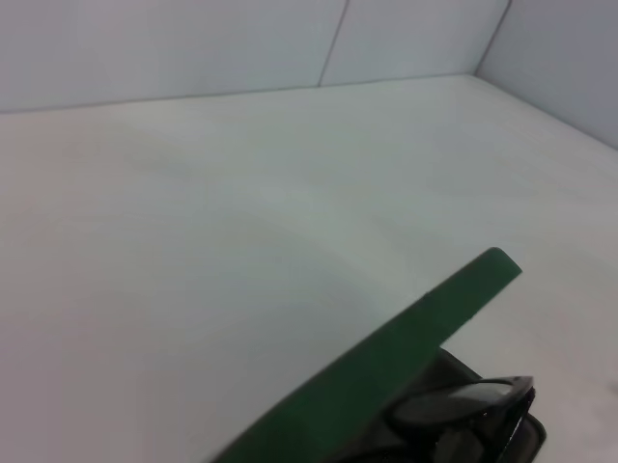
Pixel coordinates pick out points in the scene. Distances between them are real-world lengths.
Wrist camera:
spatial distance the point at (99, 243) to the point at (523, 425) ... 218 mm
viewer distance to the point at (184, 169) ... 384 mm
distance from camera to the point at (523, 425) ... 263 mm
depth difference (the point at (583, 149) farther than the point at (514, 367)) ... 417 mm
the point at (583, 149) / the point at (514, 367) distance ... 511 mm
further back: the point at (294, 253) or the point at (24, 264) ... the point at (294, 253)
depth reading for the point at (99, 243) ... 298 mm
